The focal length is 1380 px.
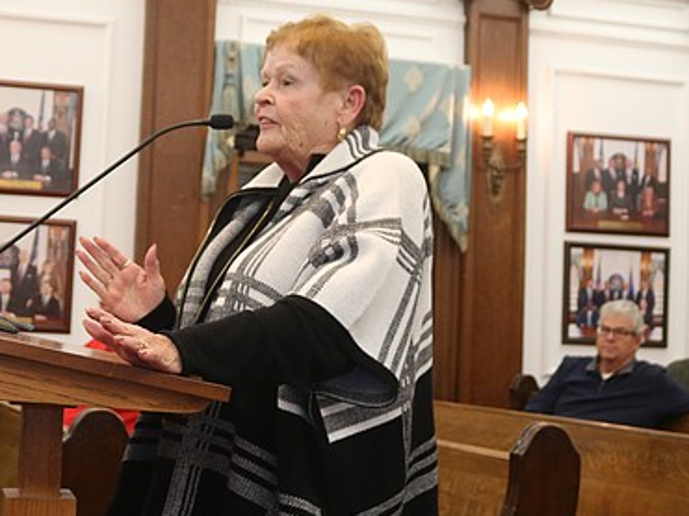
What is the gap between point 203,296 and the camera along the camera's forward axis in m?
2.42

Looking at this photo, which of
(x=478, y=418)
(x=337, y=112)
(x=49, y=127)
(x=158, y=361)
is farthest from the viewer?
(x=49, y=127)

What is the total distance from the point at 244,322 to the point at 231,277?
0.23m

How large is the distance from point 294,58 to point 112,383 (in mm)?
708

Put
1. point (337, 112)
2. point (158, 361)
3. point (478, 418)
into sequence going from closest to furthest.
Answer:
point (158, 361) < point (337, 112) < point (478, 418)

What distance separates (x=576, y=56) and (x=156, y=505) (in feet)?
24.6

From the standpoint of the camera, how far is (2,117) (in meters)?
8.06

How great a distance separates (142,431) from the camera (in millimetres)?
2461

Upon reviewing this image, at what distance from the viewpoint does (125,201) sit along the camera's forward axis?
8.30 metres

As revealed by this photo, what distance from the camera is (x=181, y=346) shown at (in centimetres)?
206

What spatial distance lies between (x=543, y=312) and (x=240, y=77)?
253cm

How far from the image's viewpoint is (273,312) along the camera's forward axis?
2121 millimetres

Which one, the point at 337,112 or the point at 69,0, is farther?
the point at 69,0

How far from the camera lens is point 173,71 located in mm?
8288

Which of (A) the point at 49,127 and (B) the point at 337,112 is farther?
(A) the point at 49,127

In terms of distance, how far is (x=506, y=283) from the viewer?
29.4 feet

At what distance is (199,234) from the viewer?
8430 millimetres

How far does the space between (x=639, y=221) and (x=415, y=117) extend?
179cm

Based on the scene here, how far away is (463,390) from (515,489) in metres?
4.82

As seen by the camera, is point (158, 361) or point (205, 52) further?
point (205, 52)

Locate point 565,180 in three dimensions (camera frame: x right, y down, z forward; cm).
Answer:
(146, -51, 926)

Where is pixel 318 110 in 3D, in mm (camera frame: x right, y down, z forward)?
(-46, -260, 2431)

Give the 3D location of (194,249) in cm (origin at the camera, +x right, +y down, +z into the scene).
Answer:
(-89, -5, 818)
